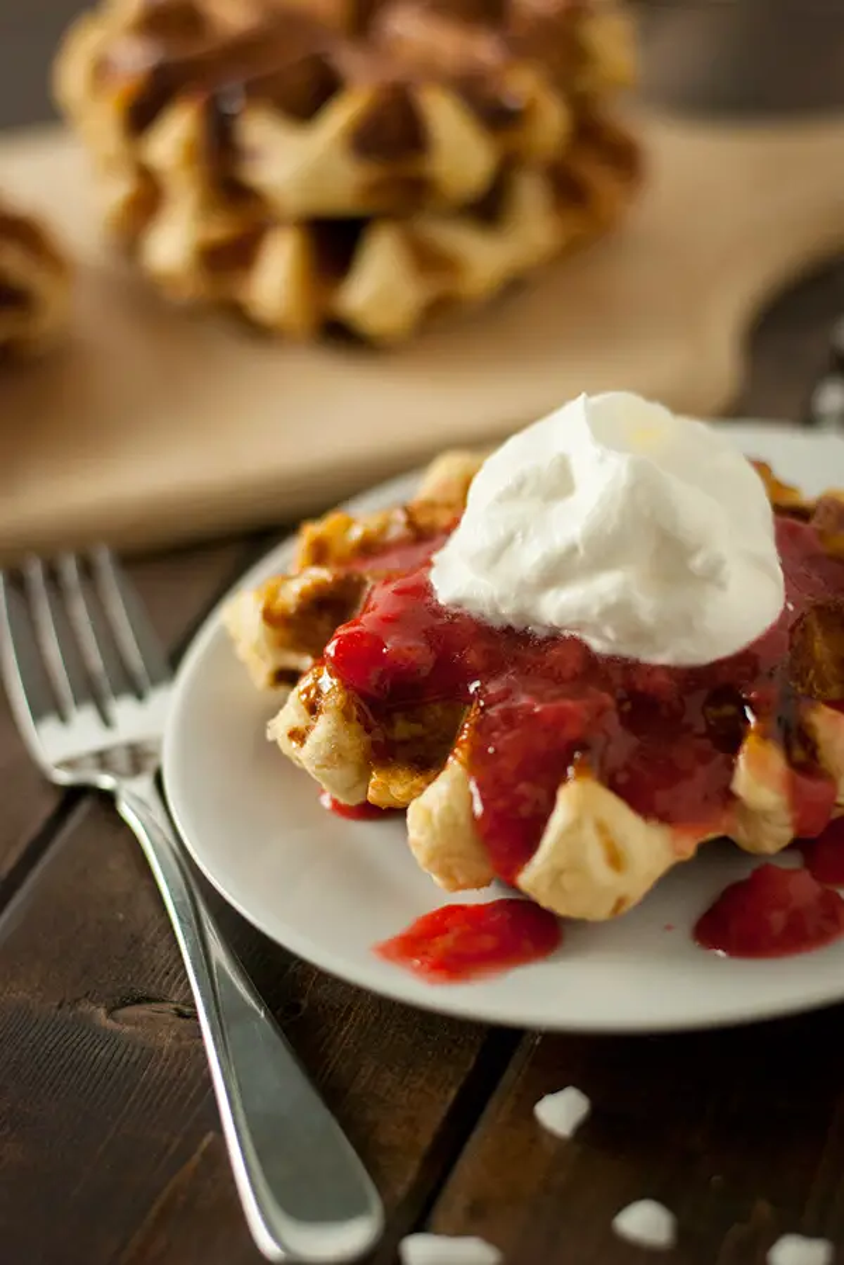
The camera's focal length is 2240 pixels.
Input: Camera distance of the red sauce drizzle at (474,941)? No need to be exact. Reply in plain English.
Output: Relative to the camera, the red sauce drizzle at (474,941) sits at a depth of 320mm.
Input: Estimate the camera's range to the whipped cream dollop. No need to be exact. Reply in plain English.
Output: The distance from the camera to the whipped cream dollop is 327mm.
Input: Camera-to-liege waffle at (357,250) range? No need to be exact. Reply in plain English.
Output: The distance between the camera and the liege waffle at (357,250) comes out to 481mm.
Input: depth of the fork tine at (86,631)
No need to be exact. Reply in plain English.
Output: From the viewpoint of this photo, the fork tine at (86,631) is 423mm away.
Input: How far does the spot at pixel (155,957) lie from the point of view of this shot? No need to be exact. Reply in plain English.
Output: The depth of the spot at pixel (155,957) is 352mm.
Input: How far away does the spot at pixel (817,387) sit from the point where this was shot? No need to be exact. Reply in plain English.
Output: Relative to the camera, the spot at pixel (817,387) sits at a depth of 482mm.
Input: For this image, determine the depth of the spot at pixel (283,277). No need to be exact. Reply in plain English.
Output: Measured from the camera, the spot at pixel (283,277) is 477mm away.
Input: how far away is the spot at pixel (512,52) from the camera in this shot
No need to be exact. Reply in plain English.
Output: The depth of the spot at pixel (512,52) is 479mm.
